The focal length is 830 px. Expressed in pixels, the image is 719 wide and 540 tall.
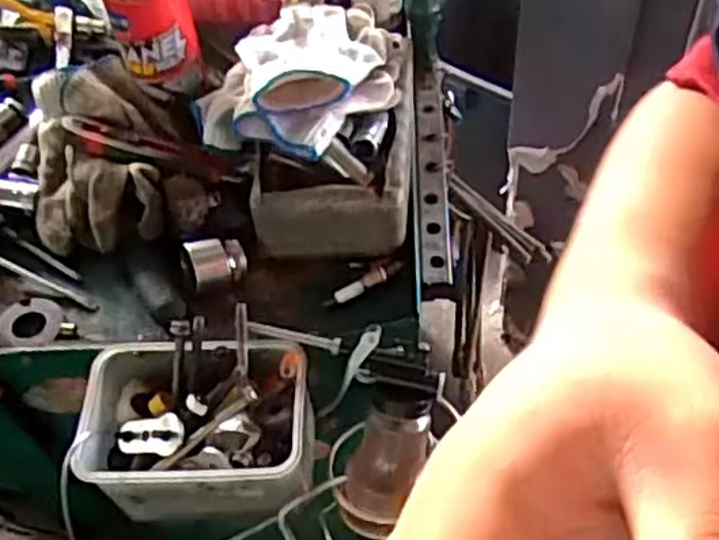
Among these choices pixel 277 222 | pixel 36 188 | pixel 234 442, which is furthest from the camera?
pixel 36 188

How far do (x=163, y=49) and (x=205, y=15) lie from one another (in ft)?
0.436

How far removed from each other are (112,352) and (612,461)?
1.705ft

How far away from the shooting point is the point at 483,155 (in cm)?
148.0

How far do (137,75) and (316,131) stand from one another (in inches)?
7.50

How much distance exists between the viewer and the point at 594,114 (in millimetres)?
1077

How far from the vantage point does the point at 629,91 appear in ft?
3.458

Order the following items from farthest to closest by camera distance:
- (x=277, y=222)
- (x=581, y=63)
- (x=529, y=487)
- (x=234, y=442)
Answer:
(x=581, y=63)
(x=277, y=222)
(x=234, y=442)
(x=529, y=487)

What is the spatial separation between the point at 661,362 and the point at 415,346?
43.4cm

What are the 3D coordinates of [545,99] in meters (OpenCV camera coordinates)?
(0.263, -0.240, 1.151)

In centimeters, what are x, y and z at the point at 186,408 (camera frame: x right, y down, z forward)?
(-12.4, 10.1, 61.6)

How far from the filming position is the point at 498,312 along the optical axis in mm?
1621

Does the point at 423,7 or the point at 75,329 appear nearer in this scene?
the point at 75,329

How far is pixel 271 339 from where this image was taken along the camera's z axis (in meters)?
0.630

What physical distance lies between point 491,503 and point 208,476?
43.9cm

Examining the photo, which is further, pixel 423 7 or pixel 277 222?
pixel 423 7

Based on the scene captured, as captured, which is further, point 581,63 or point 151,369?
point 581,63

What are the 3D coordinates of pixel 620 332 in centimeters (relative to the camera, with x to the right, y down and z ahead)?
(6.4, 1.5, 19.9)

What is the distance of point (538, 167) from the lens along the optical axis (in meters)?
1.242

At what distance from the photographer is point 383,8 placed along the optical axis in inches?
34.26

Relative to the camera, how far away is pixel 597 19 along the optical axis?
1.041 metres

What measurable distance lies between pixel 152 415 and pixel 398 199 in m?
0.248

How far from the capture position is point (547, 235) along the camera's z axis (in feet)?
4.671
